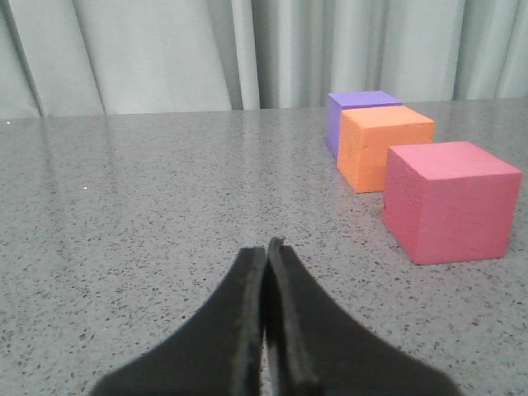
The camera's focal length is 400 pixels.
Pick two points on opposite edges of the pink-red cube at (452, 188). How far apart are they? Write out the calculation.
Actual span ≈ 8.3 cm
Opposite edges: (452, 142), (452, 261)
Span in pixels = 261 - 142 = 119 px
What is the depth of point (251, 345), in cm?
7.2
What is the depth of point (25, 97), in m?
0.613
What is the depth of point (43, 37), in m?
0.572
